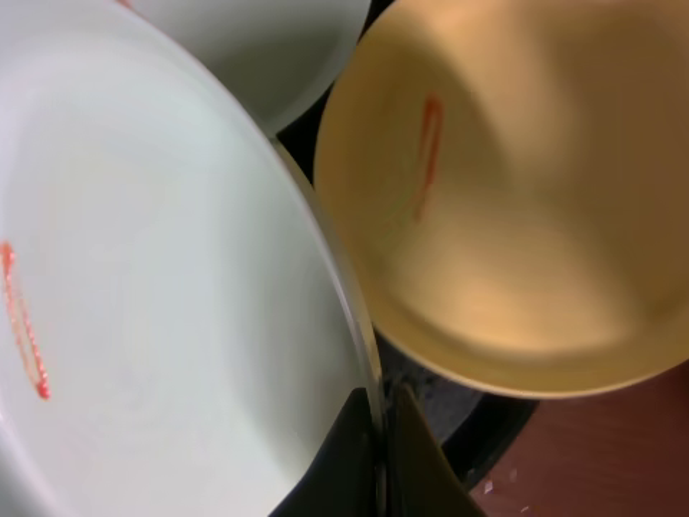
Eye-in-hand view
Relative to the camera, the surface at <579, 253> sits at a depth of 20 centimetres.
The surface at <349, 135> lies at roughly 21 centimetres from the camera.
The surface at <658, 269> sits 18 centimetres from the camera.
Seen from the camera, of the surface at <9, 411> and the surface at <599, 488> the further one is the surface at <599, 488>.
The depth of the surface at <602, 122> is 19 centimetres.
